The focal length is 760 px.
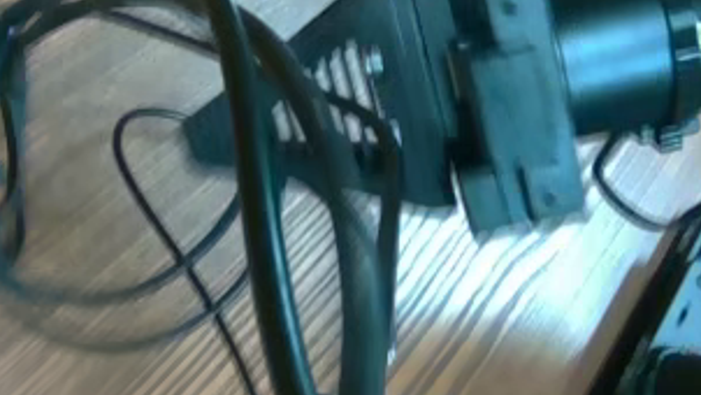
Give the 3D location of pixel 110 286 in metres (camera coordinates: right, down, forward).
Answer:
(-0.099, 0.036, 0.312)

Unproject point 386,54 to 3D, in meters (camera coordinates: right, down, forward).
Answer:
(0.009, -0.035, 0.185)

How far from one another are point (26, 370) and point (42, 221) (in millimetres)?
57

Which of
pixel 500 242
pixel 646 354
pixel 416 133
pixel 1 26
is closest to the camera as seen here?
pixel 416 133

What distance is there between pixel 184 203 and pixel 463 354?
0.182 m

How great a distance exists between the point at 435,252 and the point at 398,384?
73mm

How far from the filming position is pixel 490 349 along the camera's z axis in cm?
43.4

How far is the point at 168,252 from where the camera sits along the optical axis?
1.076 ft

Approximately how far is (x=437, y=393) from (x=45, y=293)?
21.1 centimetres

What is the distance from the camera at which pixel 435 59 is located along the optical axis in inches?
7.20

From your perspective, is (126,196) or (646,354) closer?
(126,196)

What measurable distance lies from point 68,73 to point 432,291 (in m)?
0.216

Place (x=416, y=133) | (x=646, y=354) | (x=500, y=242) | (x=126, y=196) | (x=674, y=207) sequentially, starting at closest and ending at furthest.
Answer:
1. (x=416, y=133)
2. (x=126, y=196)
3. (x=500, y=242)
4. (x=646, y=354)
5. (x=674, y=207)

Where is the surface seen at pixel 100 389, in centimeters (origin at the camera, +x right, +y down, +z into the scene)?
(-10.0, 7.7, 30.8)

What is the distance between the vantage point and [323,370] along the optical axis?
0.367 metres

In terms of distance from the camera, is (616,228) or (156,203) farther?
(616,228)

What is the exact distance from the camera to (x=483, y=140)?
17.6cm

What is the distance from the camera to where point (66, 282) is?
303mm

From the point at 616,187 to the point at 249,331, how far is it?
0.291 meters

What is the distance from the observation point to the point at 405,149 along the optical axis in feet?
0.637

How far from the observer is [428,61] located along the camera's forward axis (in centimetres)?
18.3

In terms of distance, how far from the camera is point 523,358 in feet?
1.469

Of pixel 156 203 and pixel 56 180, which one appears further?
pixel 156 203
